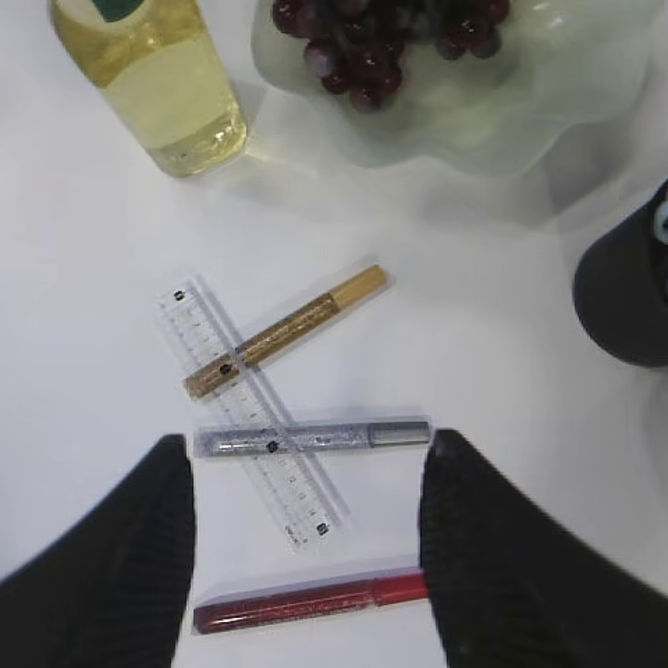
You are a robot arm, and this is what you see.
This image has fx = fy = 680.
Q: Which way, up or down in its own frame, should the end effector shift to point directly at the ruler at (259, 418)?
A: down
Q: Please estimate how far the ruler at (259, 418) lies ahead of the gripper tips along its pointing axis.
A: 0.224 m
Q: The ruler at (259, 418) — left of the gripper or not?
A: yes
